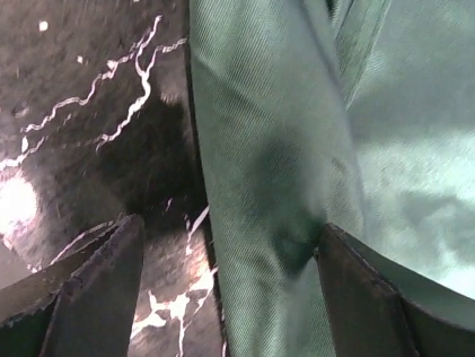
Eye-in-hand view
Q1. How far laterally do the gripper fingers have to travel to be aligned with the green cloth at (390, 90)? Use centimeters. Return JSON. Positive means right.
A1. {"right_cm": 6.2}

Q2. Along the tool's pointing axis, how far past the tip is the green cloth? Use centimeters. Return JSON.
A2. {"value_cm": 5.0}

